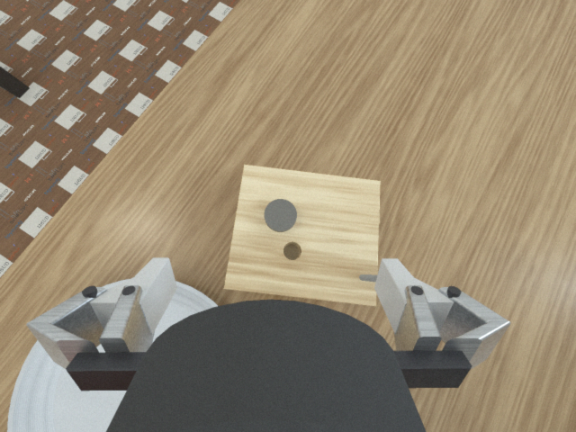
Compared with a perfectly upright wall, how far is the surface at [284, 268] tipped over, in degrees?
90 deg.
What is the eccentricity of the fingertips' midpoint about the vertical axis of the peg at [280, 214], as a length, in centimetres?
4.5 centimeters.
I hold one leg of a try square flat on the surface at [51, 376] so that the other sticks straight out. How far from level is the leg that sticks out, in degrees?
53 deg.
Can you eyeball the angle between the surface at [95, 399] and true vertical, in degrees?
90 deg.
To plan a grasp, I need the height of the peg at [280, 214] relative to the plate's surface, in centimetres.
0.7 centimeters.
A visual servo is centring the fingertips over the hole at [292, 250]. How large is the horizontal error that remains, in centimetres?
2.1 centimeters.
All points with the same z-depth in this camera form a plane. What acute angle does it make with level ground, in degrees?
13 deg.
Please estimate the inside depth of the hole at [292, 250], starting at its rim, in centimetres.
1.8 centimeters.
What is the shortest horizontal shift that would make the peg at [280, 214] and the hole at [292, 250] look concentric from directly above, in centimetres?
2.9 centimeters.
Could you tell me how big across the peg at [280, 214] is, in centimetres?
2.6 centimeters.
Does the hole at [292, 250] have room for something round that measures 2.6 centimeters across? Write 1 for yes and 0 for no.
0
